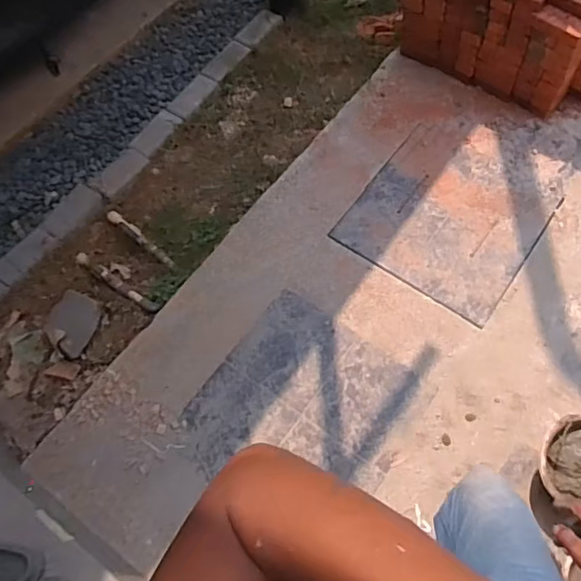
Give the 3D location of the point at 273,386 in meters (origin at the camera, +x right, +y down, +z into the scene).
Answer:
(-0.037, 0.285, 1.653)

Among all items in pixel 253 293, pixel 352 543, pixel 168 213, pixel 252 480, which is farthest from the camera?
pixel 168 213

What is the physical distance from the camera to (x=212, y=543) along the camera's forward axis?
0.317m

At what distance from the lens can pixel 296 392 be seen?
5.349ft

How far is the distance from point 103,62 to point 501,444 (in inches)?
84.37

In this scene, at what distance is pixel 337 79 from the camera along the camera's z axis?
7.240ft

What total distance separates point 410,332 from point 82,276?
3.667 feet

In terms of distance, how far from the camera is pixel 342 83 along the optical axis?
2197 mm

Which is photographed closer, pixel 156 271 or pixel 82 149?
pixel 156 271

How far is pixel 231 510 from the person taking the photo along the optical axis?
0.324m

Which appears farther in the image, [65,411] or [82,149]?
[82,149]

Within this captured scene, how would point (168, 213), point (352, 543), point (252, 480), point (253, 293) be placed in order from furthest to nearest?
point (168, 213)
point (253, 293)
point (252, 480)
point (352, 543)

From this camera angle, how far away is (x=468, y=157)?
1.887 m

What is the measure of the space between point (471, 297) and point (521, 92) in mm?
837

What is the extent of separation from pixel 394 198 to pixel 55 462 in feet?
4.261

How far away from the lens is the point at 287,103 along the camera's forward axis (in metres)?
2.180

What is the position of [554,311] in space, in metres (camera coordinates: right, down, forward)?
(0.845, 0.066, 1.612)

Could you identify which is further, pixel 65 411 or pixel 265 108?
pixel 265 108

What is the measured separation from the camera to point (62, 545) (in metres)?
1.373

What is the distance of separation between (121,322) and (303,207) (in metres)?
0.701

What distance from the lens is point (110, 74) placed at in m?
2.319

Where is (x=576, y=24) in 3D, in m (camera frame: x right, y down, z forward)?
(0.916, -0.852, 1.577)

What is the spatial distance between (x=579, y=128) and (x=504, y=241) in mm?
595
